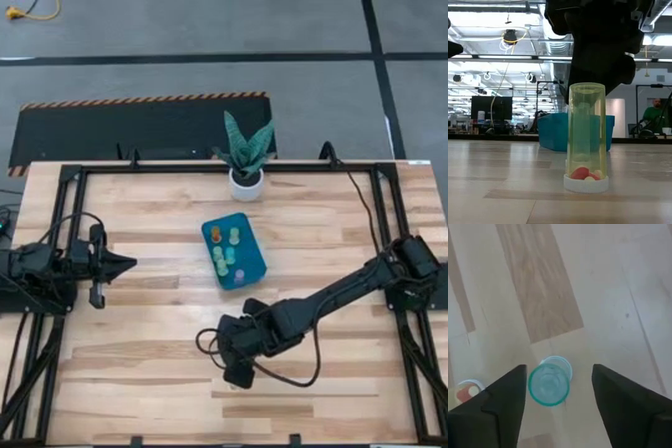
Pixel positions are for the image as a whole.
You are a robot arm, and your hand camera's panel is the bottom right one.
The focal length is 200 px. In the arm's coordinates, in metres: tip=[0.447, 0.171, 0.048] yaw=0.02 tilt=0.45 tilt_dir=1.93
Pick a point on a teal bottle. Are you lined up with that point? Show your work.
Teal bottle: pixel (549, 384)
Spot straight below the gripper: (560, 371)
Offset right in the image ≈ -0.005 m
Offset up in the image ≈ -0.007 m
Image right, in the arm's axes = (cos(yaw), sin(yaw)) = (cos(0.02), sin(0.02)) = (1.000, 0.020)
Image up, in the arm's axes = (-sin(yaw), cos(yaw)) = (-0.020, 1.000)
Move = offset right * image right + offset up * image up = -0.005 * (1.000, 0.020) + (-0.007) * (-0.020, 1.000) = (-0.005, -0.007) m
Target = tip + move = (0.447, 0.171) + (-0.005, -0.007) = (0.442, 0.164) m
Length of the move = sqrt((-0.005)^2 + (-0.007)^2) = 0.009 m
Lined up (within 0.02 m)? 0.009 < 0.02, so yes
